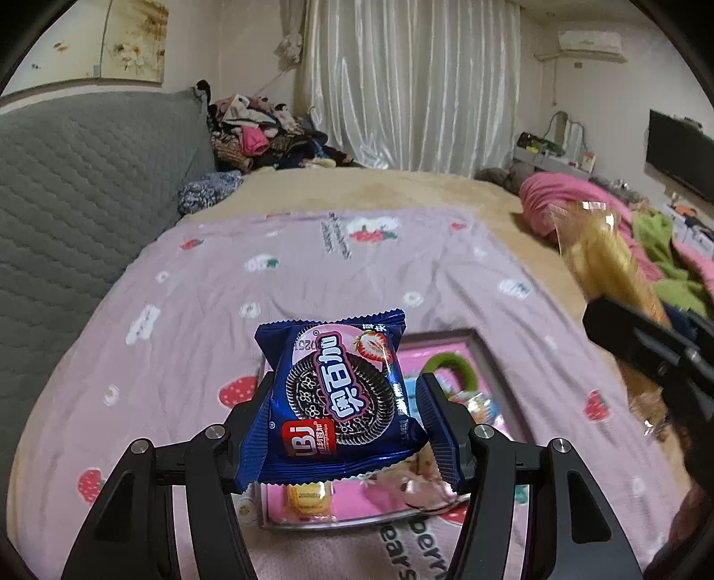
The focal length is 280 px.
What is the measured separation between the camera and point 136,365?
325 mm

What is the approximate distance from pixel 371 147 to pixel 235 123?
47.91 inches

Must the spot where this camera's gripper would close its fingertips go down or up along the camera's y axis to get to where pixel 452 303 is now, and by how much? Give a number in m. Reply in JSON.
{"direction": "up", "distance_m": 0.039}

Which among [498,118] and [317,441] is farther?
[498,118]

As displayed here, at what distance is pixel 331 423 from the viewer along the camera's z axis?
0.091 metres

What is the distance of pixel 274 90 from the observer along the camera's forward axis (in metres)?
1.777

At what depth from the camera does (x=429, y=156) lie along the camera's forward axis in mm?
2269

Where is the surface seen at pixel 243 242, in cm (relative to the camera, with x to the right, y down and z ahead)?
(-26.6, -15.4, 62.1)

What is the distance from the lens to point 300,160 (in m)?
1.517

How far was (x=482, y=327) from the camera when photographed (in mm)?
417

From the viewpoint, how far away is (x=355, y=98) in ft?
5.988

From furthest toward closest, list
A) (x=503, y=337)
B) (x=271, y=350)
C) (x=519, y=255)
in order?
(x=519, y=255) > (x=503, y=337) > (x=271, y=350)

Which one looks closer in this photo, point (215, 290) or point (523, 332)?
point (523, 332)

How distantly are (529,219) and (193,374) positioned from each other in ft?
3.333

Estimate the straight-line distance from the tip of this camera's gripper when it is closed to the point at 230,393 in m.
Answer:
0.259

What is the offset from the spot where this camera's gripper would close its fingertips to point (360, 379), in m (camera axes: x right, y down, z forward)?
(0.003, -0.007, -0.031)

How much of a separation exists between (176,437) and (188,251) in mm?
478

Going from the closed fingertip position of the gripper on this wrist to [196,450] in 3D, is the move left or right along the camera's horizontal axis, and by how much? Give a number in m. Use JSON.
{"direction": "left", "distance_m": 0.045}

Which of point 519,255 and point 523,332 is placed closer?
point 523,332

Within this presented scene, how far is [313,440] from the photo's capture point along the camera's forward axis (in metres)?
0.088

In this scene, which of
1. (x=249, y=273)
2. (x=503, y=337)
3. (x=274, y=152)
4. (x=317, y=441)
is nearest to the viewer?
(x=317, y=441)

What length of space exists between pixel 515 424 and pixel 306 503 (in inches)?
10.19

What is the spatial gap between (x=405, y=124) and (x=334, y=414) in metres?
2.597

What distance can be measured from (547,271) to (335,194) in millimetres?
764

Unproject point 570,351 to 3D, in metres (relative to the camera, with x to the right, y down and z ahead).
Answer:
(0.385, 0.081, 0.373)

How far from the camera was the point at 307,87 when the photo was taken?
176.2 cm

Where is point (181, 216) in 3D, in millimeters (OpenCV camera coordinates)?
(-690, -361, 913)
